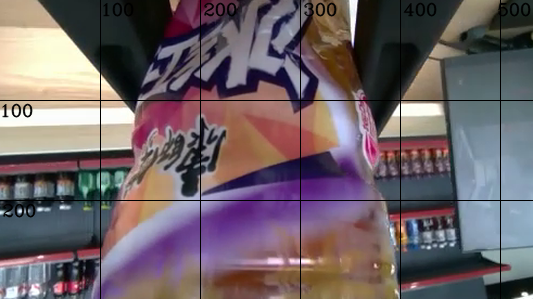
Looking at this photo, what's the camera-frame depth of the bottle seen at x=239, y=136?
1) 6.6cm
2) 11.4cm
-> 1
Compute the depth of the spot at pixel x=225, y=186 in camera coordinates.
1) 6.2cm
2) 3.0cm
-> 1
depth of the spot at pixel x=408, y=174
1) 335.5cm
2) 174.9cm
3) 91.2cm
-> 2
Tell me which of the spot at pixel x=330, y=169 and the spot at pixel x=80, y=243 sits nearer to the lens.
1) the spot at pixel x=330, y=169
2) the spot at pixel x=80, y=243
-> 1
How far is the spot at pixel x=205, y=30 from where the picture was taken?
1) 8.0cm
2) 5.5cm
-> 1
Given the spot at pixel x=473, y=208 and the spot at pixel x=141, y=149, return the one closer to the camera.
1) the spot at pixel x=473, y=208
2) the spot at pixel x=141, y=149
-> 2
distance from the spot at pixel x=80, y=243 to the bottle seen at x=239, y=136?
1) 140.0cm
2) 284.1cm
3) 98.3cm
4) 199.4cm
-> 4
